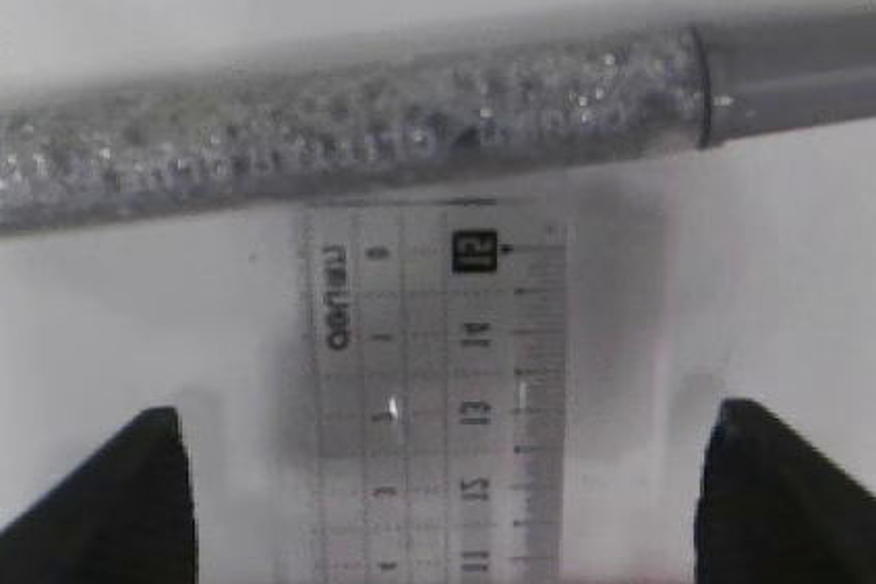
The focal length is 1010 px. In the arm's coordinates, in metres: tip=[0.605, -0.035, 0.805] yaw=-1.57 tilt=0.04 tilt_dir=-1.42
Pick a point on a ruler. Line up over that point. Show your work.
Ruler: at (438, 386)
Going straight down, the gripper lands at: (442, 434)
Gap right in the picture ~ 0.000 m
Gap up in the picture ~ 0.008 m
Picture right, in the arm's axes = (cos(yaw), sin(yaw)) = (cos(-1.57), sin(-1.57)) = (0.001, -1.000)
Picture up, in the arm's axes = (-sin(yaw), cos(yaw)) = (1.000, 0.001)
Move = gap right * picture right + gap up * picture up = 0.000 * (0.001, -1.000) + 0.008 * (1.000, 0.001) = (0.008, 0.000) m
Goal = tip + move = (0.605, -0.035) + (0.008, 0.000) = (0.613, -0.035) m
Length of the move = sqrt(0.008**2 + 0.000**2) = 0.008 m
Already lined up (within 0.02 m)? 0.008 < 0.02, so yes
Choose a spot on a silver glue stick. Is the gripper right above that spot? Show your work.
Silver glue stick: at (305, 135)
Going straight down, the gripper lands at: (442, 434)
Gap right in the picture ~ -0.014 m
Gap up in the picture ~ 0.037 m
Picture right, in the arm's axes = (cos(yaw), sin(yaw)) = (cos(-1.57), sin(-1.57)) = (0.001, -1.000)
Picture up, in the arm's axes = (-sin(yaw), cos(yaw)) = (1.000, 0.001)
Move = gap right * picture right + gap up * picture up = -0.014 * (0.001, -1.000) + 0.037 * (1.000, 0.001) = (0.037, 0.014) m
Goal = tip + move = (0.605, -0.035) + (0.037, 0.014) = (0.642, -0.021) m
Length of the move = sqrt(0.037**2 + 0.014**2) = 0.040 m
Lined up (within 0.02 m)? 0.040 >= 0.02, so no
